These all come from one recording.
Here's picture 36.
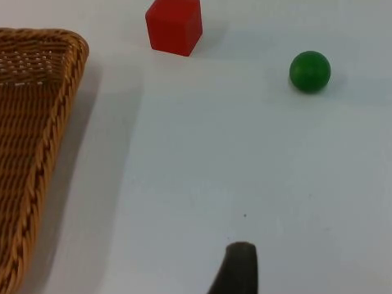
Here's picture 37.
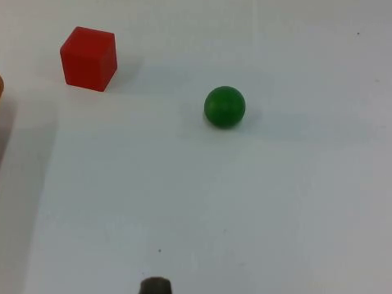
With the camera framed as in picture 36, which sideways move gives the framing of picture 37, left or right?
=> Right
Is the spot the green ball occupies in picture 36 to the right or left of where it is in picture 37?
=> Right
